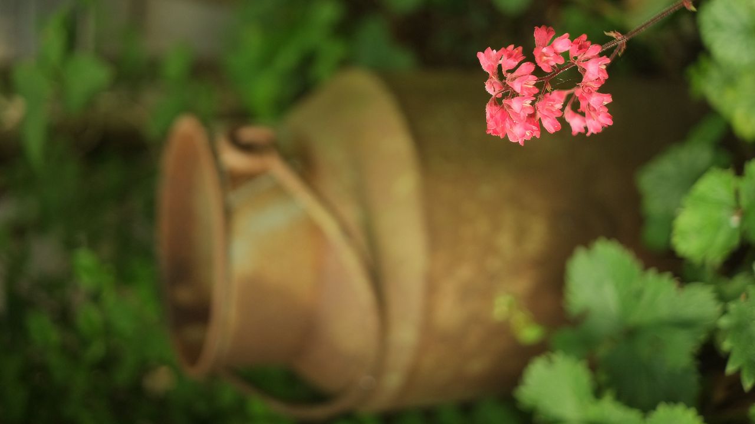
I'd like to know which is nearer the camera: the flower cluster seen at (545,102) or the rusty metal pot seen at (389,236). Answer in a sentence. The flower cluster sits closer.
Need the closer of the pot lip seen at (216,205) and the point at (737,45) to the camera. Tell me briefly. the point at (737,45)
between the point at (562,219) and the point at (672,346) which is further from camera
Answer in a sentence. The point at (562,219) lies farther out.
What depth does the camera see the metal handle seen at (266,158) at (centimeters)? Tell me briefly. 67 cm.
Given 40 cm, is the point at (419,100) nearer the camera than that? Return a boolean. False
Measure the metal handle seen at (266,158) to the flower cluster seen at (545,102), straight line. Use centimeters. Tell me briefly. ~28 cm
